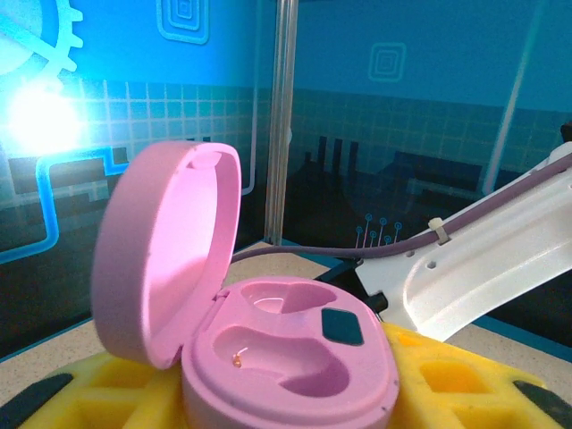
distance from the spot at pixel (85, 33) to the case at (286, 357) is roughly 0.619 meters
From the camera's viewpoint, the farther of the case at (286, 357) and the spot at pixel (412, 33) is the spot at pixel (412, 33).
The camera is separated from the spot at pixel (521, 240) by 0.198 meters.
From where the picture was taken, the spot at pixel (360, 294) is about 0.224 meters away.
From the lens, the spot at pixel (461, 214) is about 0.224 meters away.
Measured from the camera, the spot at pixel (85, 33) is 0.517 meters away.
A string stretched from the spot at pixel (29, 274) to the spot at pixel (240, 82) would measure 0.552 meters.
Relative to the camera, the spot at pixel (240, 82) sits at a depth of 0.785 meters.
